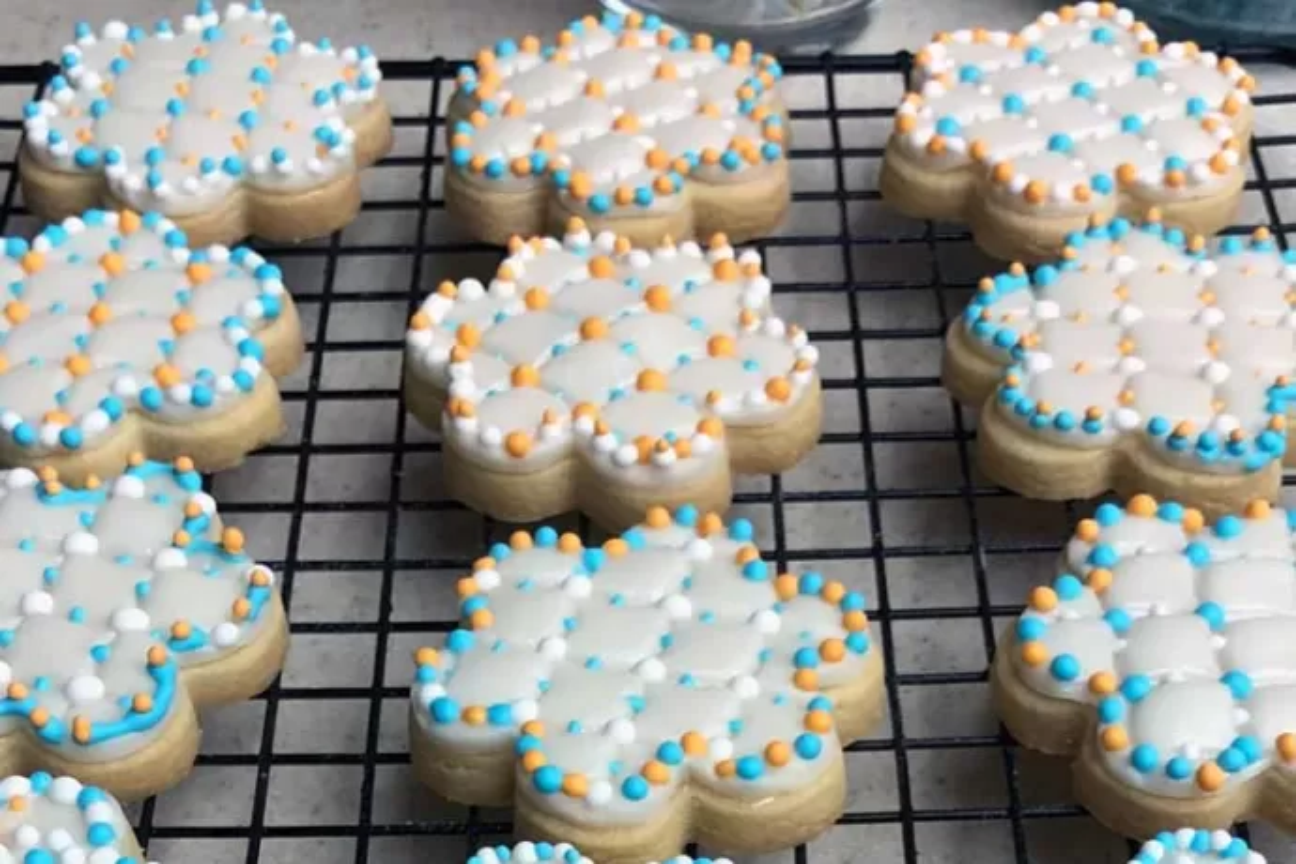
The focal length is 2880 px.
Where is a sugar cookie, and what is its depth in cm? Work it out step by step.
Pixel: (609, 378)
Endpoints: (406, 382), (816, 374)
Apparent size = √((816 - 406)² + (382 - 374)²) = 410 px
Physical size ≈ 7.0 cm
Distance from the camera = focal length × physical size / apparent size = 2880 × 7.0 / 410 = 49.2 cm
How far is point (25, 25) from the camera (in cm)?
61.9
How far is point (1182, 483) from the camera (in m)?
0.482
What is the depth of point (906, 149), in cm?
53.1
